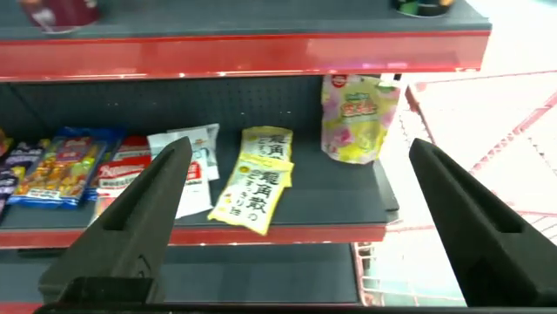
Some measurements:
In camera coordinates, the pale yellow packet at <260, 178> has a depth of 26 inches.
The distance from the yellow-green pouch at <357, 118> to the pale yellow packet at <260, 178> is 10 inches.
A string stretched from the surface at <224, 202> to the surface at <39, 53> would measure 16 inches.
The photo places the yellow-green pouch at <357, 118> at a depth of 25 inches.
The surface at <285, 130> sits 30 inches from the camera.
